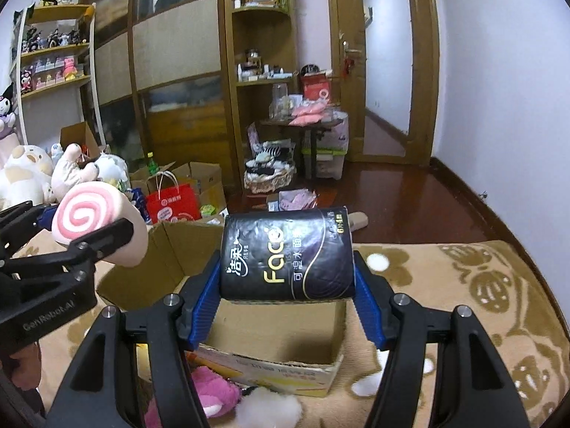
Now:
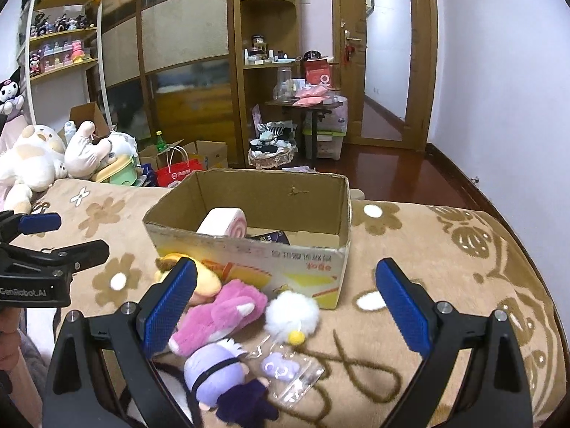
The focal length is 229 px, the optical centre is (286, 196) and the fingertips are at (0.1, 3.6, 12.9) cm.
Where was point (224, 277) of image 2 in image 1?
[190, 362]
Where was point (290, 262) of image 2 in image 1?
[262, 370]
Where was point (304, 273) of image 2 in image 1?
[282, 378]
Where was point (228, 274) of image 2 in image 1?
[194, 359]
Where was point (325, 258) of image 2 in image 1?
[307, 374]
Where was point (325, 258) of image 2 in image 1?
[306, 373]
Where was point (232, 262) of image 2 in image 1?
[198, 355]
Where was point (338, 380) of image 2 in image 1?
out of view
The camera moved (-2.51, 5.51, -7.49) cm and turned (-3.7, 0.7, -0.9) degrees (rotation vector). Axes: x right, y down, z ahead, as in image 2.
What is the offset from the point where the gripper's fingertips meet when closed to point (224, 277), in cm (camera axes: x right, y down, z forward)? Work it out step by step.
In image 1: (190, 362)
Lens distortion: too large to triangulate
Depth by eye ~ 25.6 cm
Right of the camera ~ -7.4 cm
Down from the camera ~ 9.8 cm
From the fingertips = (right, down, depth) - fingertips = (-7.4, 9.8, 25.6) - (0.1, 3.6, 12.9) = (-7.5, 6.2, 12.7) cm
Would the fingertips close on that exact spot? no
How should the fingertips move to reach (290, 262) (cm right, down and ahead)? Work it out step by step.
In image 1: (262, 370)
Lens distortion: too large to triangulate
Depth by eye ~ 21.3 cm
Right of the camera ~ 0.4 cm
Down from the camera ~ 6.3 cm
From the fingertips = (right, down, depth) - fingertips = (0.4, 6.3, 21.3) - (0.1, 3.6, 12.9) = (0.3, 2.7, 8.4) cm
Would the fingertips close on that exact spot? no
